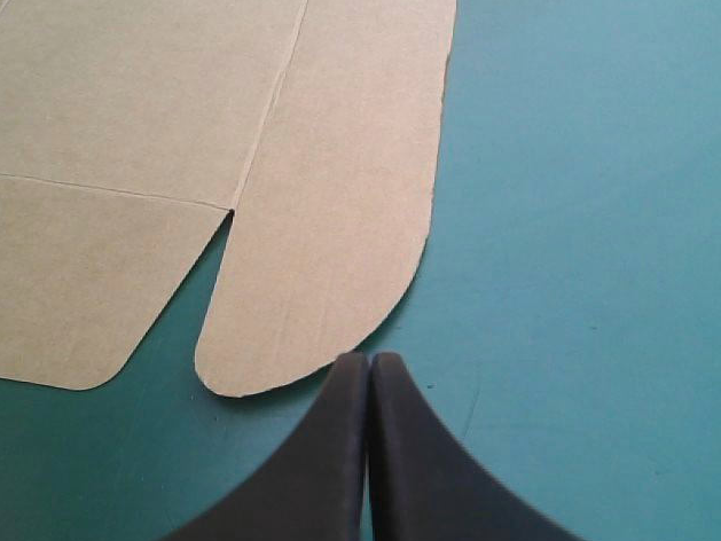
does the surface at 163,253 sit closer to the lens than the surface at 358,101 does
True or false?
True.
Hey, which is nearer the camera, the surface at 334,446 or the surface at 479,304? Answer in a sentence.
I'd say the surface at 334,446.
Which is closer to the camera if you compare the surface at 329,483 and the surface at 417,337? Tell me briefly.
The surface at 329,483, it seems.
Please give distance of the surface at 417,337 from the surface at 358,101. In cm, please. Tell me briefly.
Just about 14 centimeters.
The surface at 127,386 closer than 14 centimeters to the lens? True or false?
False.
